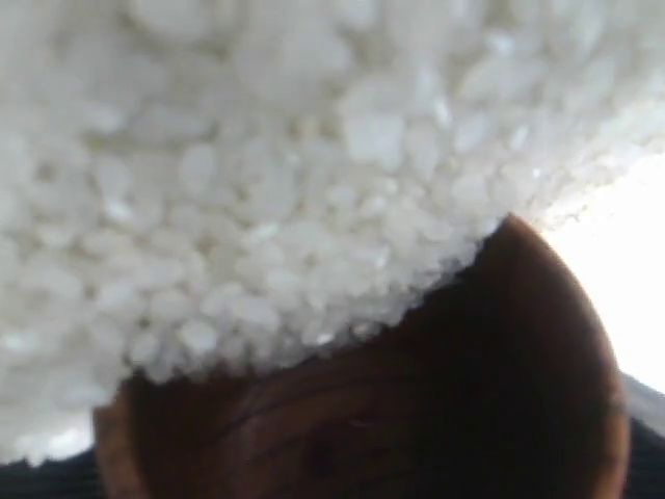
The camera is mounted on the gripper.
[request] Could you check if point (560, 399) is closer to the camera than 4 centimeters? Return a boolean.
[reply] false
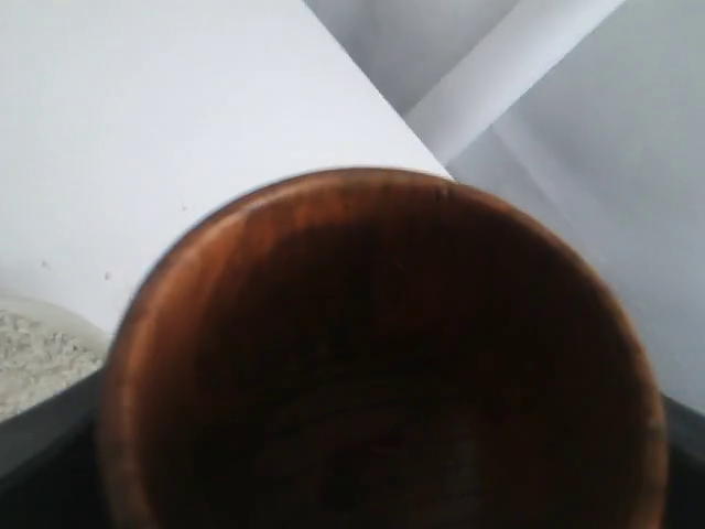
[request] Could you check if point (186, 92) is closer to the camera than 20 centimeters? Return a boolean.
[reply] false
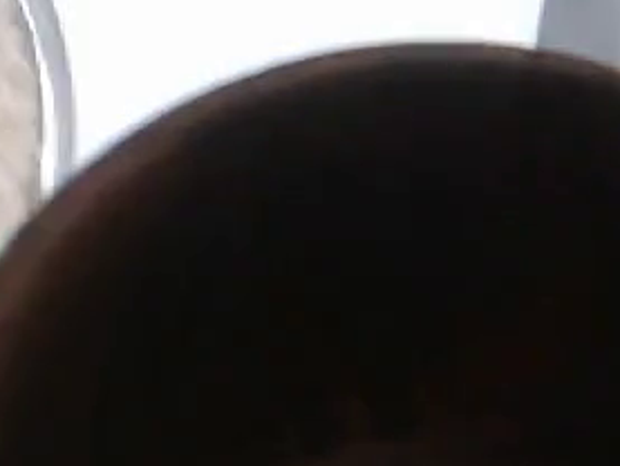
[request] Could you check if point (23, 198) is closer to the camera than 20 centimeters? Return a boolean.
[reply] false
